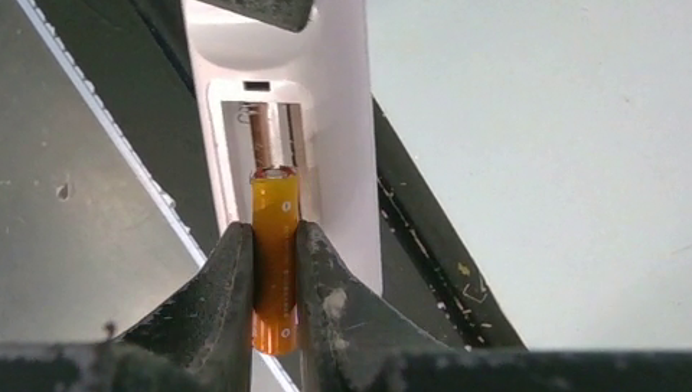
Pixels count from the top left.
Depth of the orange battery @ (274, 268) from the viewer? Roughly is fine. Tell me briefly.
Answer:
I'd say 133 mm.
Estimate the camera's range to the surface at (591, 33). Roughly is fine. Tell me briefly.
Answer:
318 mm, roughly.
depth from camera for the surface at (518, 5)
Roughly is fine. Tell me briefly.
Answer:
It's 319 mm away.
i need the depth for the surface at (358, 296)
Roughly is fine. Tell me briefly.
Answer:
I'd say 95 mm.
